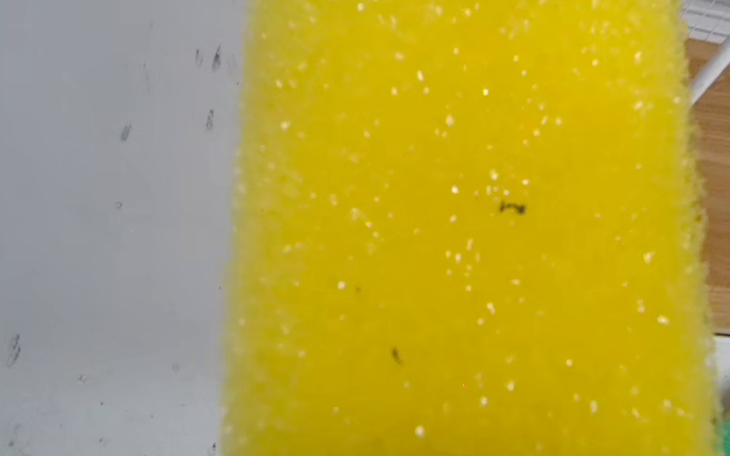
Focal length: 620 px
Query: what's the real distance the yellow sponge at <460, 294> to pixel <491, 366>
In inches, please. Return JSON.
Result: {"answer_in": 0.4}
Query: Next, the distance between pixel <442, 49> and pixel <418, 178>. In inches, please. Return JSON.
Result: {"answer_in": 0.8}
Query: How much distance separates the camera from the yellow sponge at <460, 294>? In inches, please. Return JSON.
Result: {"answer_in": 3.3}
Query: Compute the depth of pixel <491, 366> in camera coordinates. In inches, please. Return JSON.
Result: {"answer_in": 3.2}
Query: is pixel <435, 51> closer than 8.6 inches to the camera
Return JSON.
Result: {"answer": true}
